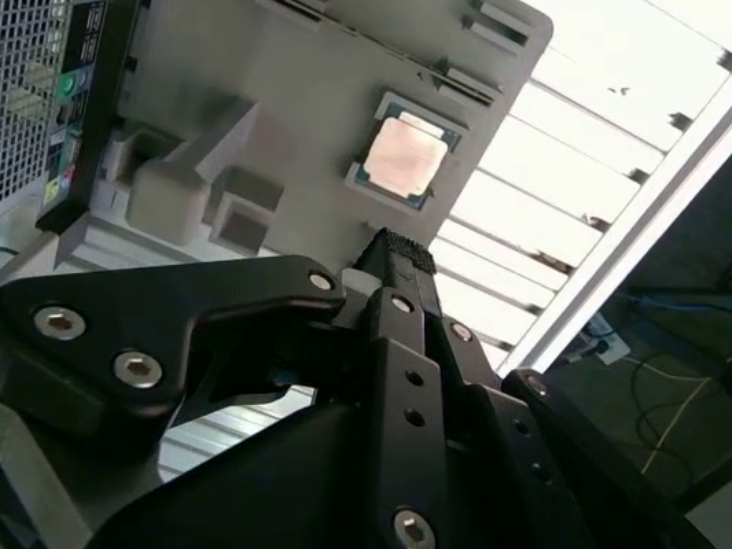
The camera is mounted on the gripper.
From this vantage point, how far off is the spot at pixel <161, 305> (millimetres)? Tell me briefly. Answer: The depth of the spot at pixel <161, 305> is 86 millimetres.
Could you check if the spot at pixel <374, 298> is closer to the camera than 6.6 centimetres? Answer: No
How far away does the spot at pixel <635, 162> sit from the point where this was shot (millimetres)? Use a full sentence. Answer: In camera coordinates, the spot at pixel <635, 162> has a depth of 358 millimetres.
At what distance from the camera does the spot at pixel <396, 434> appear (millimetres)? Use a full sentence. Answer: Looking through the camera, the spot at pixel <396, 434> is about 78 millimetres away.
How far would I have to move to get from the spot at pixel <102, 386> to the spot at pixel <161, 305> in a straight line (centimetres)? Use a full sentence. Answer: The real-world distance between the spot at pixel <102, 386> and the spot at pixel <161, 305> is approximately 2.1 centimetres.
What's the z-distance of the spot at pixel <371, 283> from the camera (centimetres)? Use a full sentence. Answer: The distance from the camera to the spot at pixel <371, 283> is 13.9 centimetres.
